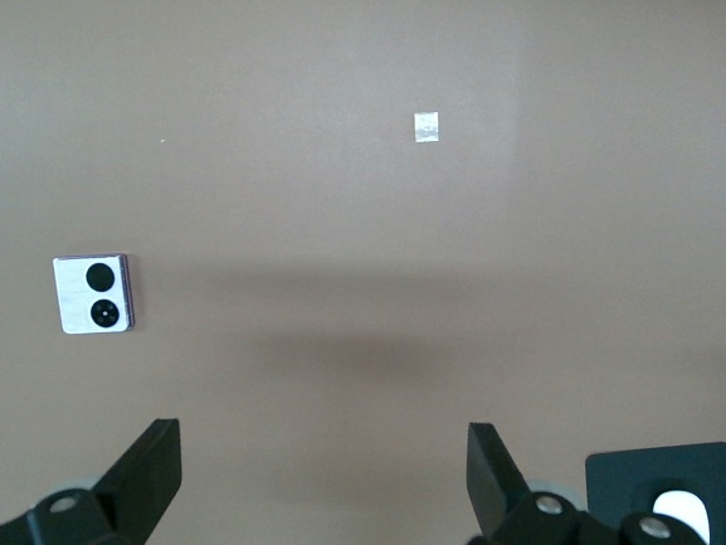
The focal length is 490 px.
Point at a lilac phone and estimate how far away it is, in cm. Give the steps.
Location: (93, 293)
Edge pixels: (90, 257), (97, 332)
Apparent span = √((97 - 90)² + (332 - 257)²) = 75 px
True span ≈ 8.3 cm
Depth = focal length × true span / apparent span = 490 × 8.3 / 75 = 54.2 cm
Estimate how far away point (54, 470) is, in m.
0.57
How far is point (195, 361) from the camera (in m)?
0.55
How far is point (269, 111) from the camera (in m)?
0.51
